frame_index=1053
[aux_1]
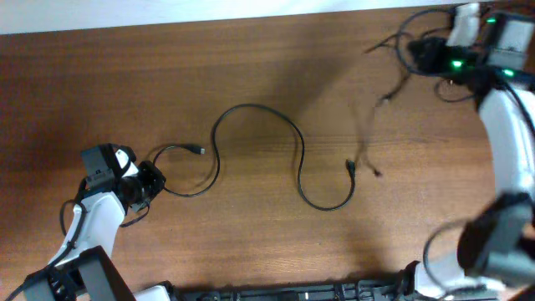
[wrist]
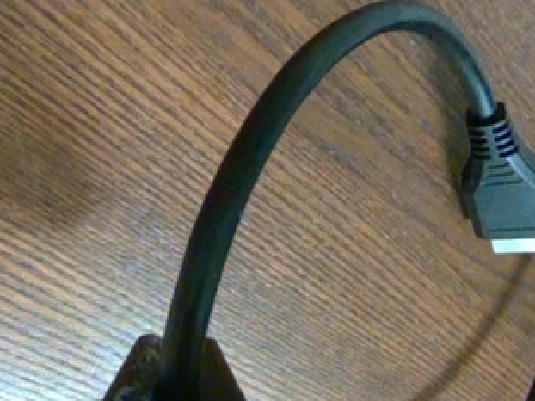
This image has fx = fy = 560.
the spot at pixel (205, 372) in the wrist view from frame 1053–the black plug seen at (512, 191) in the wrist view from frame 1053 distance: 118 mm
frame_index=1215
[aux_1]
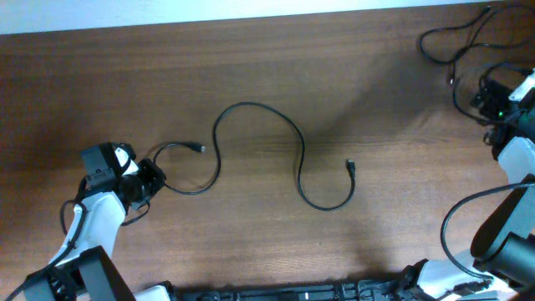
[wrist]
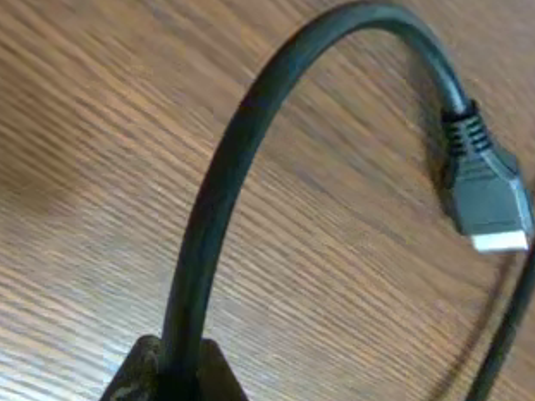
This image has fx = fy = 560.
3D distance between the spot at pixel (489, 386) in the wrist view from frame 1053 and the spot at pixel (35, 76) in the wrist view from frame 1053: 184 mm
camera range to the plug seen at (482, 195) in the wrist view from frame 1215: 174 mm
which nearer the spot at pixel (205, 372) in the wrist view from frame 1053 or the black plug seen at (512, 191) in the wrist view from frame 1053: The spot at pixel (205, 372) in the wrist view from frame 1053
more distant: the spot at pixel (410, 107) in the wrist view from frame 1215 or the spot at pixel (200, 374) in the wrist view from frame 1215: The spot at pixel (410, 107) in the wrist view from frame 1215
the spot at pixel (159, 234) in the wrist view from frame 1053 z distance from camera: 119 mm
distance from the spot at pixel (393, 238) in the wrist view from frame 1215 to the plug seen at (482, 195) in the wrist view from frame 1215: 30 mm
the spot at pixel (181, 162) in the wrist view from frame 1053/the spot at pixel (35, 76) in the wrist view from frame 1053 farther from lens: The spot at pixel (181, 162) in the wrist view from frame 1053
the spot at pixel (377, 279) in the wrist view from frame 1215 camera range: 169 mm
